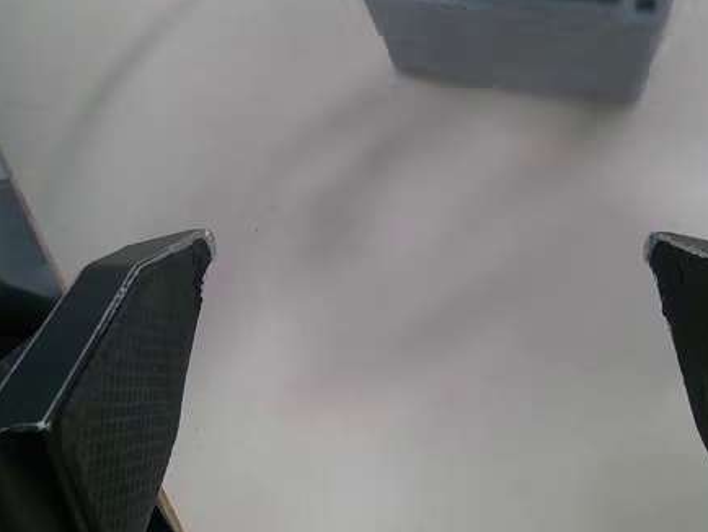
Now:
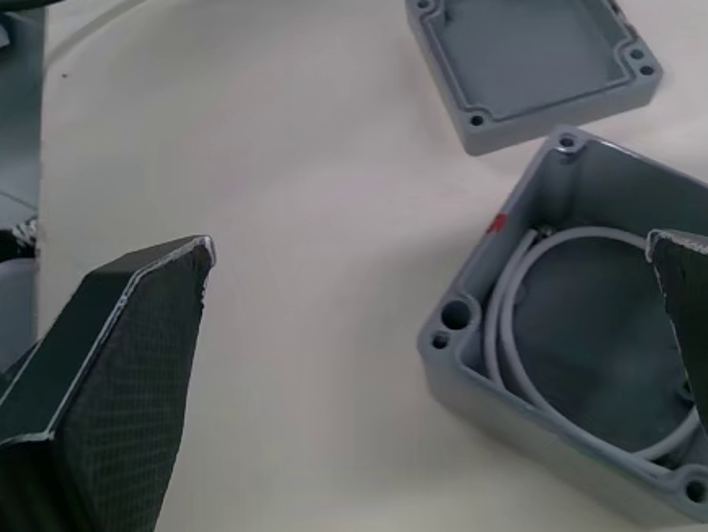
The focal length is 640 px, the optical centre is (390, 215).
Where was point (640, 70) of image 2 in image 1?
out of view
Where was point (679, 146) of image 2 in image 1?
out of view
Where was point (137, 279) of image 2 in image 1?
on the gripper
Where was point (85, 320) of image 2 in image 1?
on the gripper
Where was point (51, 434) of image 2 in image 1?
on the gripper
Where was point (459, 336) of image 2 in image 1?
out of view
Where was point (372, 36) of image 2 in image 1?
out of view
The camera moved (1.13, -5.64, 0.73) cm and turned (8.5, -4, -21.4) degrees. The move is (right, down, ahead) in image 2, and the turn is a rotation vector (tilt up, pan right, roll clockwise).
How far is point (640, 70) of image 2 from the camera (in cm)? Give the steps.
Match in image 1: out of view, so can't triangulate
Estimated depth ≈ 22.1 cm
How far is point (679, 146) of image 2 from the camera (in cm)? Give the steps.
Match in image 1: out of view, so can't triangulate
Estimated depth ≈ 21.2 cm
